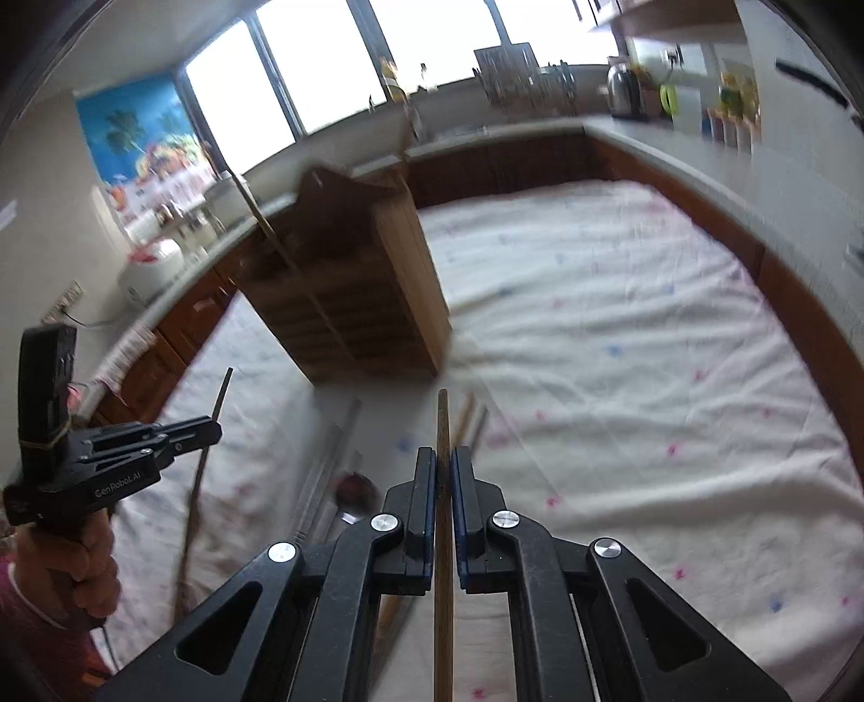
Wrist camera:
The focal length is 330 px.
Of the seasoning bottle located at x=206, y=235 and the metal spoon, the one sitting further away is the seasoning bottle.
